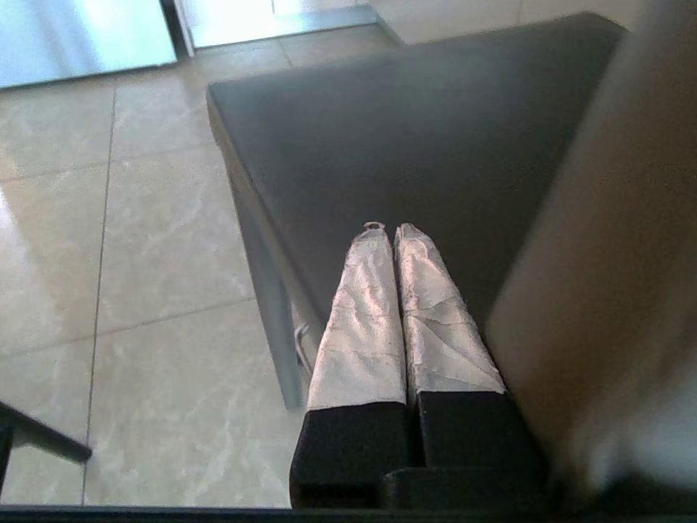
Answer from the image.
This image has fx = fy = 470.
<question>Depth order question: does point <98, 298> come after point <200, 416> going away from the camera? Answer yes or no.</question>
<answer>Yes</answer>
<question>I want to know how far point <16, 418> is from the camera.</question>
<answer>61.8 centimetres</answer>
<question>Distance of point <165, 434> from the lens?</question>
<answer>77.9 centimetres</answer>
<question>Measure point <174, 345> to point <165, 434>, straight line.</question>
<answer>17.4 centimetres</answer>
<question>Which has more distance from the camera: point <174, 345> or point <429, 25>?</question>
<answer>Point <429, 25></answer>
<question>Point <107, 193> — depth?</question>
<answer>119.5 centimetres</answer>
<question>Now find how far point <107, 193> is from point <429, 25>.</question>
<answer>91.7 centimetres</answer>
<question>For the log: distance between point <200, 416> and point <98, 298>?</question>
<answer>36.7 centimetres</answer>
